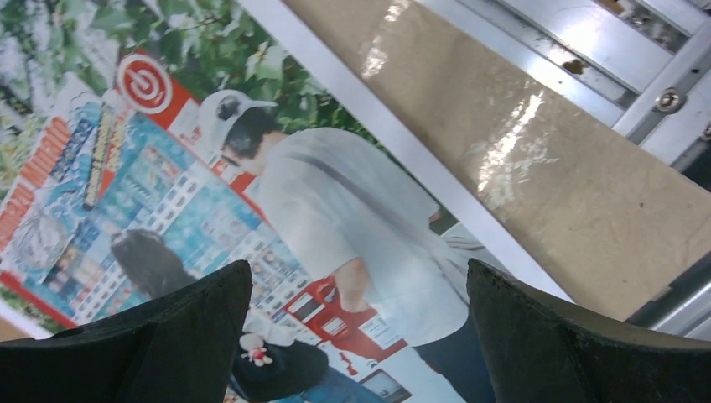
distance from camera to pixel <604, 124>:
6.6 inches
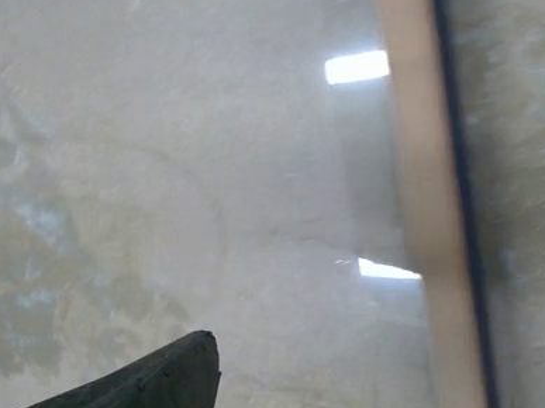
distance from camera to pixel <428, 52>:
6.0 inches
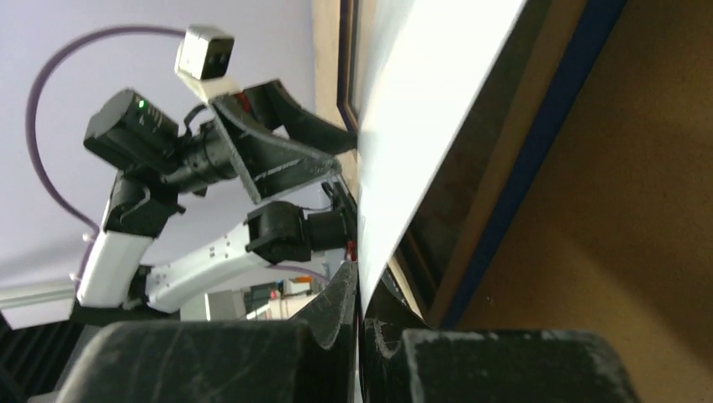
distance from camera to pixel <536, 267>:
6.9 inches
